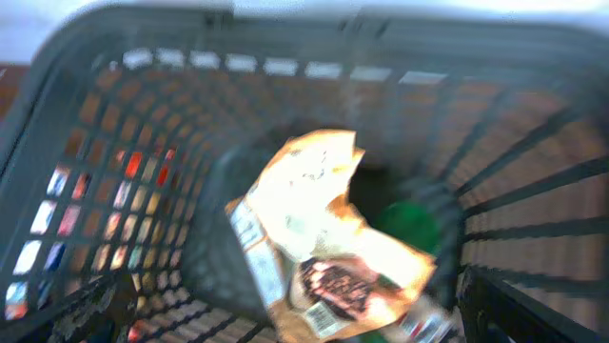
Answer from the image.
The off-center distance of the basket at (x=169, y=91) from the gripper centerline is 13.9 cm left.
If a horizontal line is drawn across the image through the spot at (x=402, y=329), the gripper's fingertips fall above it.
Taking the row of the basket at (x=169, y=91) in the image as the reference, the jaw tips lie below it.
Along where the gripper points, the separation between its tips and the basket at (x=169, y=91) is 25.1 cm.
